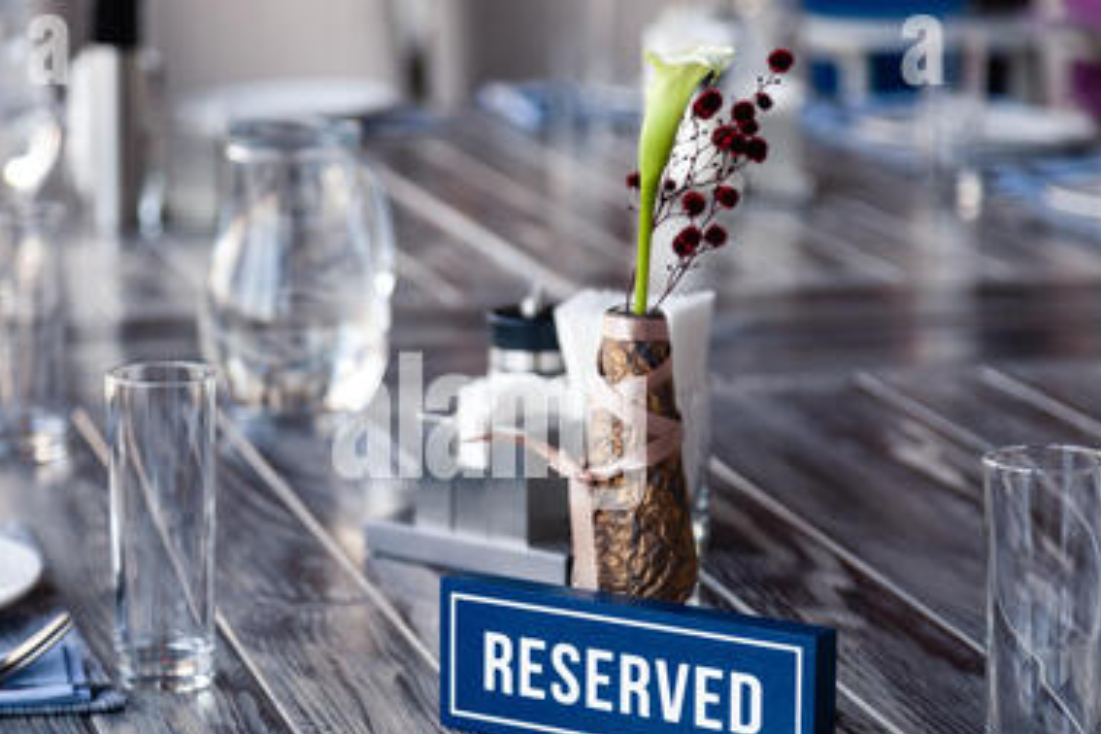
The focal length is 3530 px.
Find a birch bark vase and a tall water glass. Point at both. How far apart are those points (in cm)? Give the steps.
Birch bark vase: at (636, 493), depth ≈ 179.9 cm
Tall water glass: at (1047, 616), depth ≈ 165.5 cm
Gap across the image ≈ 19.5 cm
Depth gap = 179.9 - 165.5 = 14.4 cm
Total distance = √(gap across the image² + depth gap²) = √(19.5² + 14.4²) = 24.2 cm
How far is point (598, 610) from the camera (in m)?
1.705
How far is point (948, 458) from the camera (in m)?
2.303
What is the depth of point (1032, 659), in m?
1.660
